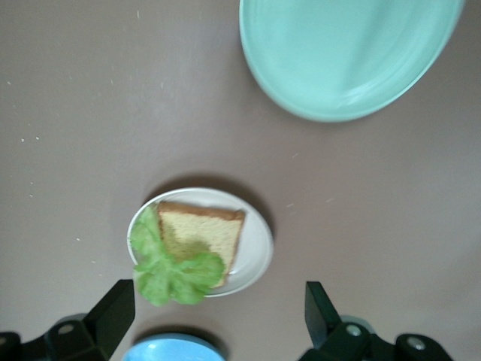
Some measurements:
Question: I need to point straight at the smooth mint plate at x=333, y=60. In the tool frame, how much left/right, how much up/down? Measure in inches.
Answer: 4.2 in right, 6.7 in up

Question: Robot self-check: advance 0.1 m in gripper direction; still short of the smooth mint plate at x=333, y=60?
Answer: Yes

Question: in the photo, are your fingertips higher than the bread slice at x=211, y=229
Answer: No

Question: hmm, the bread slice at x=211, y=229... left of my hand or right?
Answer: Left

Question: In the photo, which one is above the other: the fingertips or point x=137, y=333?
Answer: The fingertips

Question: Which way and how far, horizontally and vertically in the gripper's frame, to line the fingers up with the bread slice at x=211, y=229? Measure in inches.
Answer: 1.2 in left, 1.3 in down

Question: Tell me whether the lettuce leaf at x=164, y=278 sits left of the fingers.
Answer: Yes

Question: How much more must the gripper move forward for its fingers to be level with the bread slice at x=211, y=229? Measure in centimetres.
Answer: Approx. 23.5 cm

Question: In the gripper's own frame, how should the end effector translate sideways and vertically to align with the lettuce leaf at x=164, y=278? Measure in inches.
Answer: 3.9 in left, 4.2 in down

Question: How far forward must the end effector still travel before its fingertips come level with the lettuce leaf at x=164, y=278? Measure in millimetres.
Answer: Approx. 239 mm

